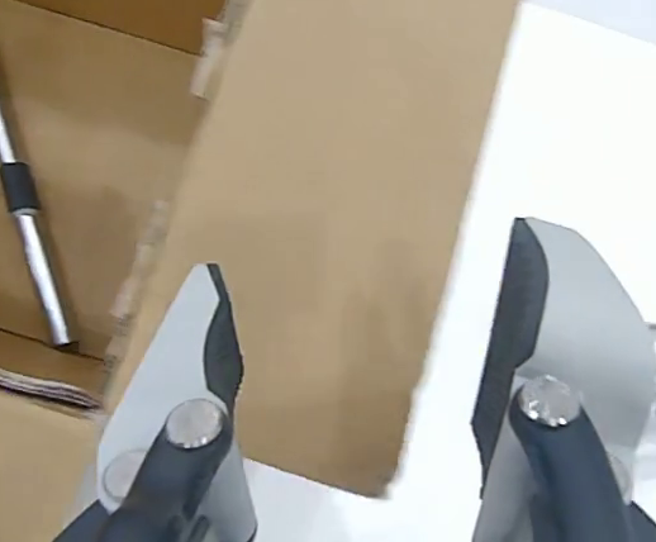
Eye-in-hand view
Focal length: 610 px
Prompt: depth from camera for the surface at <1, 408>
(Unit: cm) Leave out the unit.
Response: 25.9

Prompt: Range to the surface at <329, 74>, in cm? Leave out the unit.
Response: 26.9

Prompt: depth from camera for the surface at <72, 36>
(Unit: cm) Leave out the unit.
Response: 45.5

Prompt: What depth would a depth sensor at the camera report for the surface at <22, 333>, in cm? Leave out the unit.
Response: 42.4

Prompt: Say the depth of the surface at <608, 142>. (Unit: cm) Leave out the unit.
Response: 44.1

